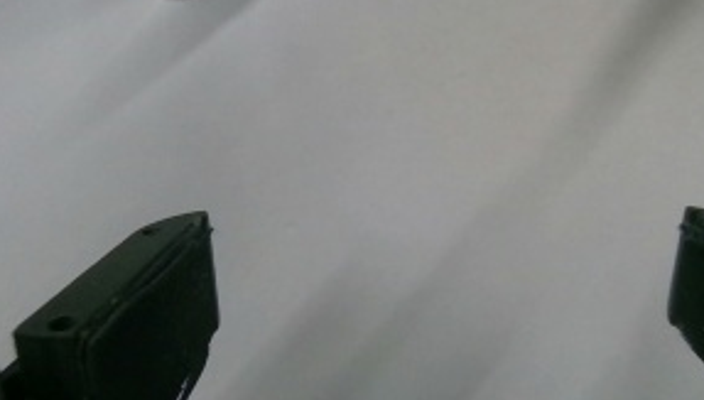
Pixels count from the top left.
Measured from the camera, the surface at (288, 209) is 15.1cm away.
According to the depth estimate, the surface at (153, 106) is 16.9cm from the camera.
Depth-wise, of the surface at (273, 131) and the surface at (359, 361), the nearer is the surface at (359, 361).
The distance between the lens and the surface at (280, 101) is 16.8cm.
